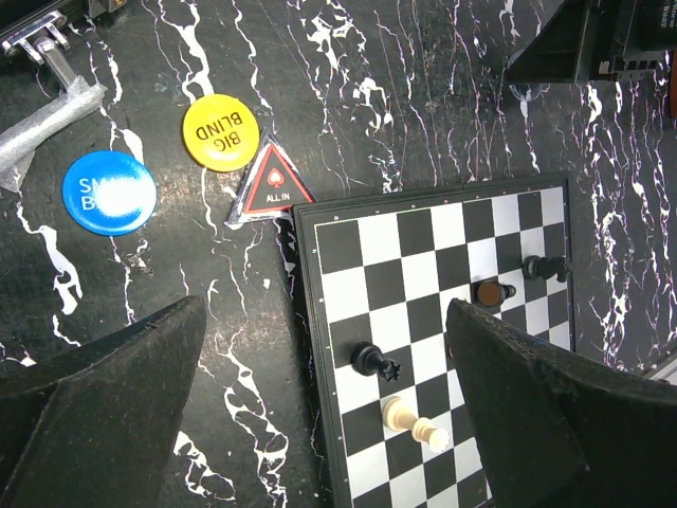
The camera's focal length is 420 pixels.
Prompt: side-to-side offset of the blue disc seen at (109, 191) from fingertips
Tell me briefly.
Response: Best guess: 12.9 cm to the left.

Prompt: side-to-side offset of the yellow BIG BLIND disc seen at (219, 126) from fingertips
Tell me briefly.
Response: Best guess: 7.2 cm to the left.

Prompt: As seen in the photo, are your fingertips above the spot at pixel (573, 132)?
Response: No.

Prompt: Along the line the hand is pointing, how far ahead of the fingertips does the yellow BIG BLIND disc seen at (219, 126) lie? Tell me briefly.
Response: 15.8 cm more.

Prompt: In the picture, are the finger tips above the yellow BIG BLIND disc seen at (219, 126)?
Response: No.

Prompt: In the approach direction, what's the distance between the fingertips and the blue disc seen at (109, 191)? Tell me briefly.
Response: That'd be 10.4 cm.

